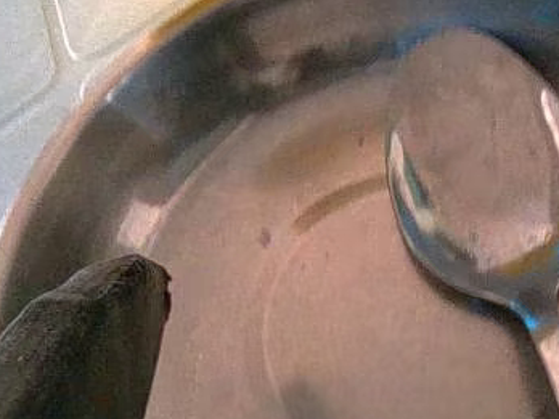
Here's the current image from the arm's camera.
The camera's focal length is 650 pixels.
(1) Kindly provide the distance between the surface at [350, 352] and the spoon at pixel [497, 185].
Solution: 4.4 centimeters
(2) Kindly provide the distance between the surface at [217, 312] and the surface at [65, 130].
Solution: 5.1 centimeters
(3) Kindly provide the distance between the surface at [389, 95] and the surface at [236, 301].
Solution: 5.9 centimeters
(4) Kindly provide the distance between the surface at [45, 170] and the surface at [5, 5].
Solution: 12.7 centimeters
